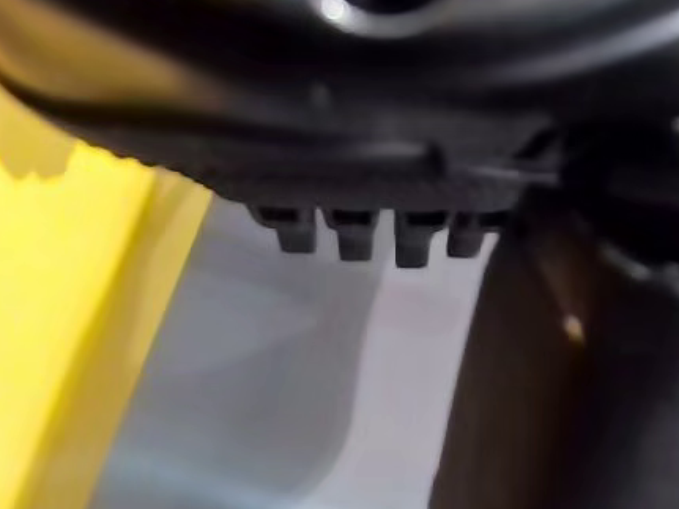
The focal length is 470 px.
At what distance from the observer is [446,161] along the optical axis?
6.1cm

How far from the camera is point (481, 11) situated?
0.050 metres

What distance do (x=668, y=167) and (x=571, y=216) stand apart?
0.014m

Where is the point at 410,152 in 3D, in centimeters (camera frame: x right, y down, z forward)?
(0.9, -1.3, 6.0)

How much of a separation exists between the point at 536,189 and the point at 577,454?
0.032m

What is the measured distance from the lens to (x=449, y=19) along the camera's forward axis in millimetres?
51

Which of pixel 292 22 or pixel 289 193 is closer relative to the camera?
pixel 292 22

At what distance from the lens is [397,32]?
52mm

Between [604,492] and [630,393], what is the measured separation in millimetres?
11

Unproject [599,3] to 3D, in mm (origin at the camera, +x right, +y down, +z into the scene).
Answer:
(26, -25, 47)

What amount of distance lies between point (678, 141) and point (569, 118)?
0.014 meters

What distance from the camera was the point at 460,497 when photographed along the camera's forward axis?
0.212ft

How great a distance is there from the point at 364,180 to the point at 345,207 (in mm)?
19

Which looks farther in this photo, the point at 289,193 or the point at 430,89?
the point at 289,193

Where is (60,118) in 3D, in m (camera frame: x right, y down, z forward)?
(-0.035, -0.017, 0.065)

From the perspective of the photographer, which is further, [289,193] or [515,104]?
[289,193]

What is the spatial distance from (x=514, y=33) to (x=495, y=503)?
5.5 centimetres

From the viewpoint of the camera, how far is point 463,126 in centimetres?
5.6

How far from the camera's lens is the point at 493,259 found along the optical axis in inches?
2.55

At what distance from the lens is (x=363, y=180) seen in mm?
71

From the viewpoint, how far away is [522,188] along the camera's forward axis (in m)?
0.064
